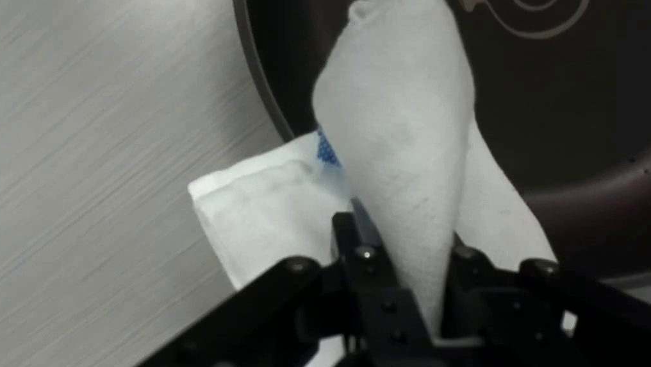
Estimate the camera's range to the pan at 580,115. (in centimetres) Round it. Digits only.

25

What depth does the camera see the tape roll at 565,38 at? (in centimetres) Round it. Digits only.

no tape roll in this image

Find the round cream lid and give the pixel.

not visible

distance from camera to the point at 136,92? (in centimetres) Round it. Digits only.

27

At which pixel can you see the cloth, and how far away, in centimetres?

401,89, 14 cm

Given 40 cm, is the point at 56,0 nearer the camera than that? Write 1 for yes and 0 for no.

1

